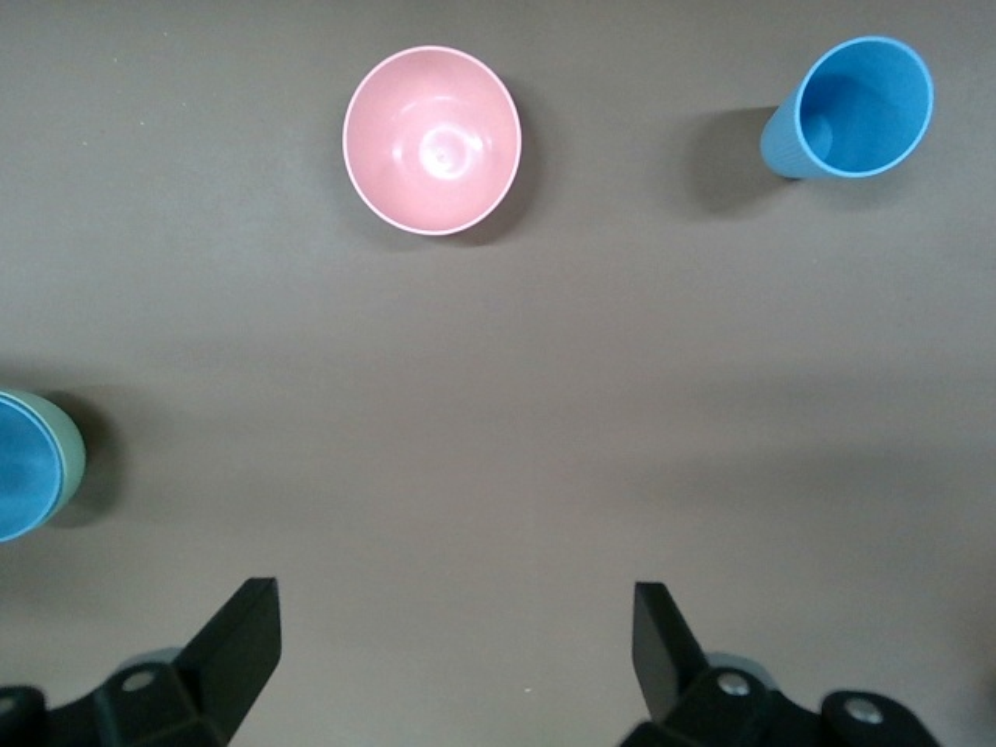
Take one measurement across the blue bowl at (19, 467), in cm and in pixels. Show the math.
Real size ≈ 11.2 cm
Edge pixels: (43, 399), (43, 523)
Apparent size = 523 - 399 = 124 px
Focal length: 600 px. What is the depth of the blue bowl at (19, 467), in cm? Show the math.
Distance from the camera = focal length * real size / apparent size = 600 * 11.2 / 124 = 54.2 cm
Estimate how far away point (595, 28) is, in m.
0.475
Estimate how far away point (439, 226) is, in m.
0.478
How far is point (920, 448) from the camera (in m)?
0.514
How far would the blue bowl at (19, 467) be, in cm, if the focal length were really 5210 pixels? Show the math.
Distance from the camera = focal length * real size / apparent size = 5210 * 11.2 / 124 = 470.6 cm
